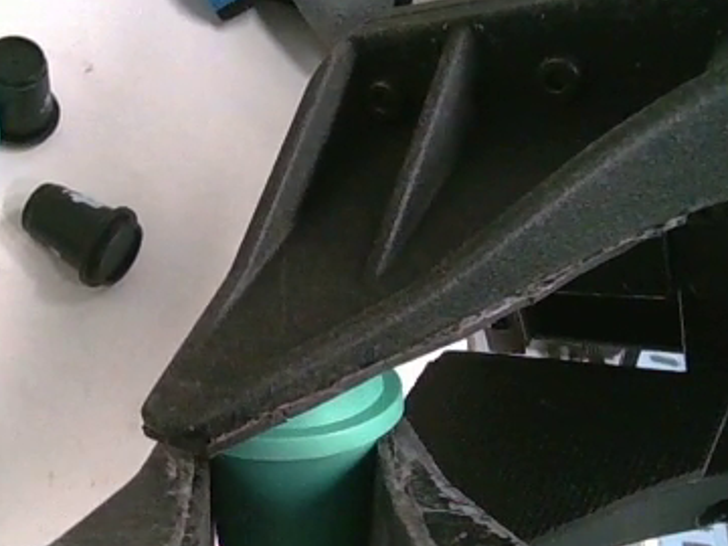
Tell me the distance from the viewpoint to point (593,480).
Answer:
13.9 cm
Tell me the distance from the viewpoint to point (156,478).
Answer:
10.8 cm
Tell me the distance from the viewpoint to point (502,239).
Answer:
10.0 cm
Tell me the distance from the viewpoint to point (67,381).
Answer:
30.3 cm
